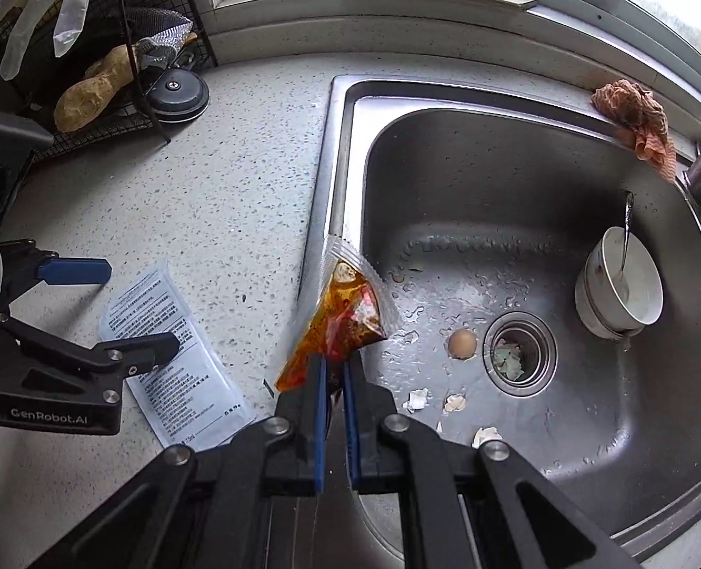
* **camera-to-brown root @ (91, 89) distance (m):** 0.158
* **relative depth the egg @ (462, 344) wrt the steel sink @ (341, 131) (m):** 0.123
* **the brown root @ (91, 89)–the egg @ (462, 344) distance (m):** 0.445
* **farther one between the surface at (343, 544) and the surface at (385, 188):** surface at (385, 188)
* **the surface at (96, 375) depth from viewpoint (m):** 0.097
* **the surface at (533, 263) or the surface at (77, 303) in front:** surface at (77, 303)
